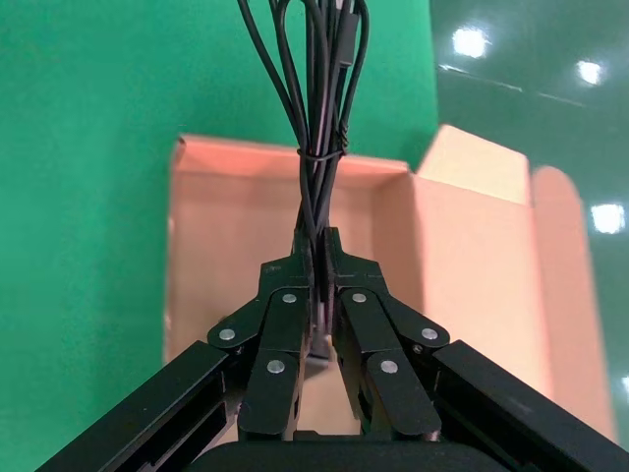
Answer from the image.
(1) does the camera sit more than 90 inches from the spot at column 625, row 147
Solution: No.
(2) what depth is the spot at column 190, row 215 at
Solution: 12.0 inches.
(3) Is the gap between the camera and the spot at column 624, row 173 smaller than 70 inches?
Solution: Yes.
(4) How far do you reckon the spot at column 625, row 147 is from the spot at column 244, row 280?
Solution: 63.5 inches.
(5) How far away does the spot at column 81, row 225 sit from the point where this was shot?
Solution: 10.8 inches.
